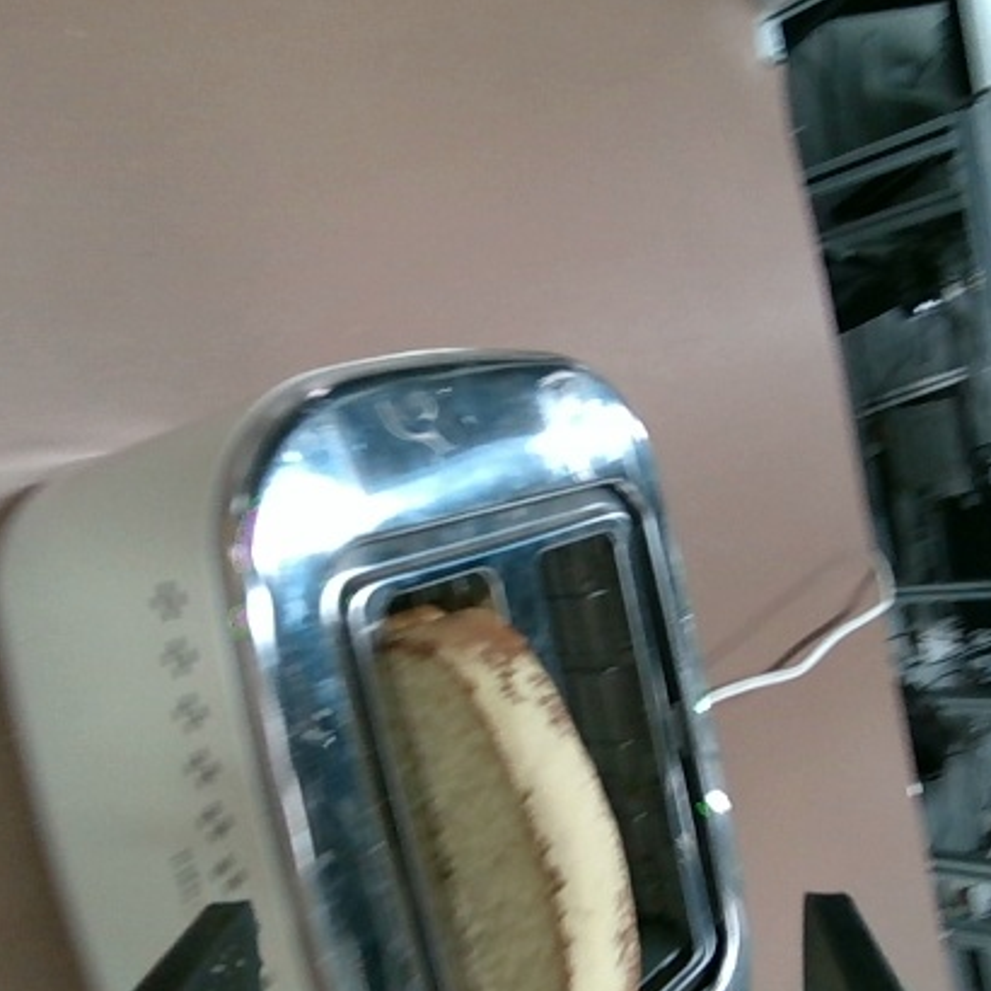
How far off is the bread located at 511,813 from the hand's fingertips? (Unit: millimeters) ~39 millimeters
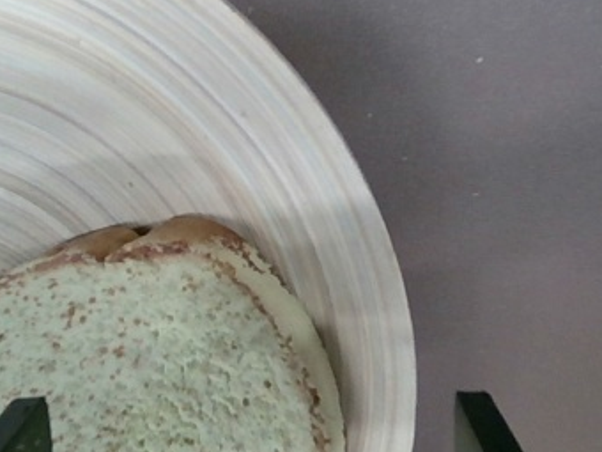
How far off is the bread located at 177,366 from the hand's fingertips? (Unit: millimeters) ~35 millimeters
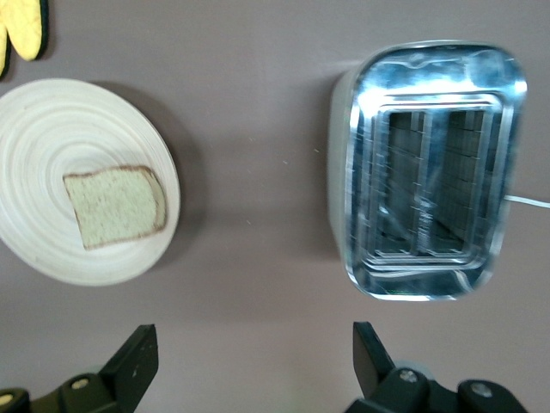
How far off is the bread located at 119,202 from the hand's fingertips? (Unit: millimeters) ~391 millimeters
